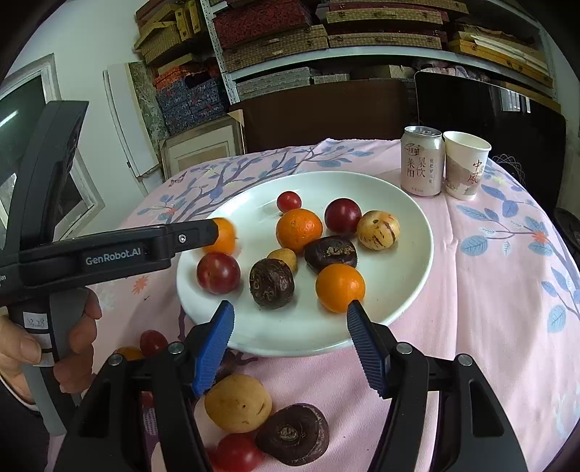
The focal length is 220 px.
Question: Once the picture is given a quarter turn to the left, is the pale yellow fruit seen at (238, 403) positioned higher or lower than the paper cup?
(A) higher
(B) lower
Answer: B

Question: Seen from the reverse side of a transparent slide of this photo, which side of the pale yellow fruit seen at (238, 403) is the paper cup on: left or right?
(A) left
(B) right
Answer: A

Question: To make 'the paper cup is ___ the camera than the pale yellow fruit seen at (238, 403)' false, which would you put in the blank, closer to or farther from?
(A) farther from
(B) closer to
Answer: B

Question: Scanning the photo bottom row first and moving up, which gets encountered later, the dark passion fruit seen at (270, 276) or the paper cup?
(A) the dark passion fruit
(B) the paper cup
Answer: B

